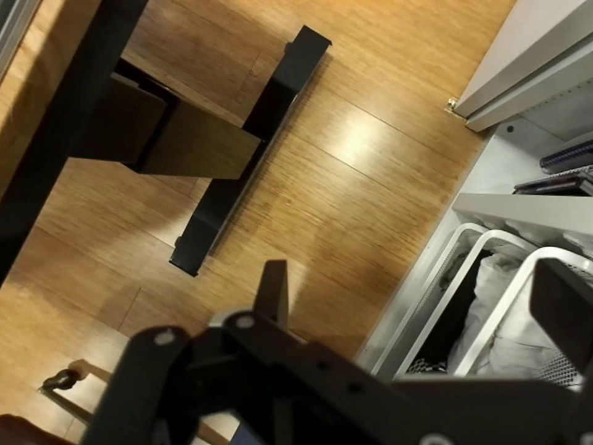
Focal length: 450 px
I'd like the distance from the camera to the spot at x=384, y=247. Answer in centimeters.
Roughly 105.6 cm.

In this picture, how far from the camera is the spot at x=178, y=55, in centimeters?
Roughly 109.0 cm.

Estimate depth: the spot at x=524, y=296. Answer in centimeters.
Roughly 47.7 cm.

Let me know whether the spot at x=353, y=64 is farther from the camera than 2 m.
No.

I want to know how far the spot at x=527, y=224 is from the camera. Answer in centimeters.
Roughly 53.3 cm.

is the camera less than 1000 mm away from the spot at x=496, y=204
Yes.

